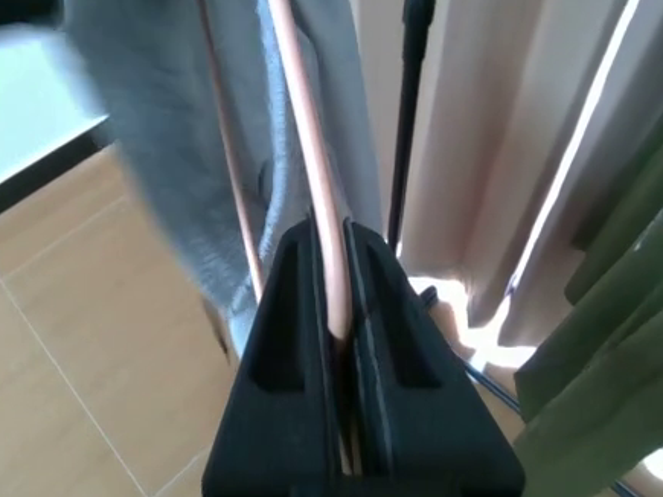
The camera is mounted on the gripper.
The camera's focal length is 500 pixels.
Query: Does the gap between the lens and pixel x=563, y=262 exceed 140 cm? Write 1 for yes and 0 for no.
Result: 0
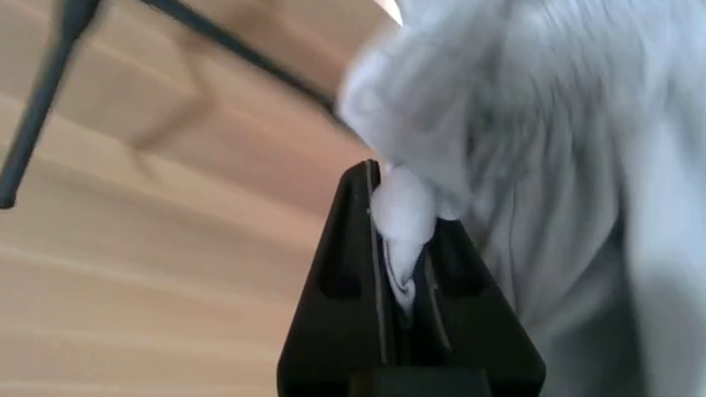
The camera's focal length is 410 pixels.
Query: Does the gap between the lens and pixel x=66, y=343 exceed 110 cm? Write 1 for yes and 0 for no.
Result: 0
